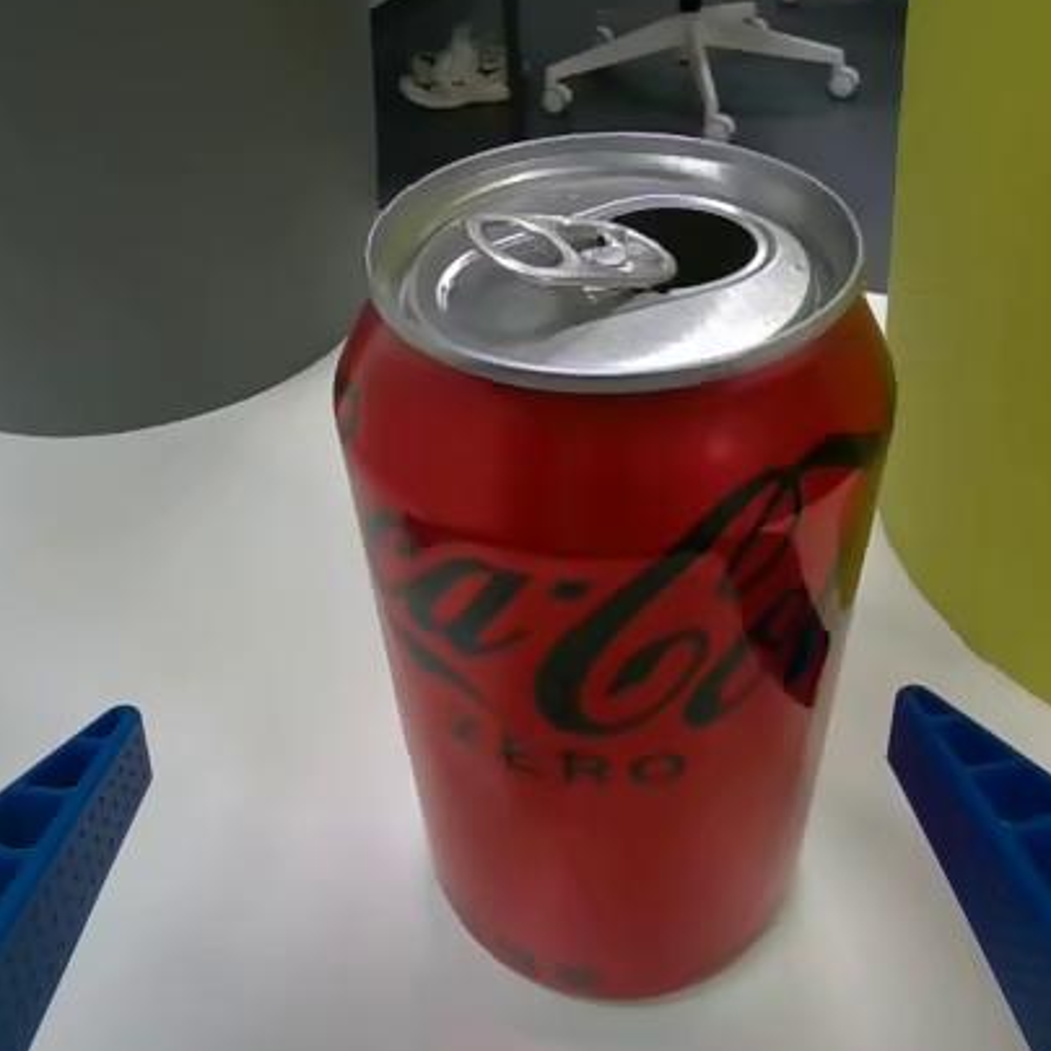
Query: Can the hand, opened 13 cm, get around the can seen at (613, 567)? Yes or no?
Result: Yes.
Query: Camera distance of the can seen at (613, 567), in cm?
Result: 9.9 cm.
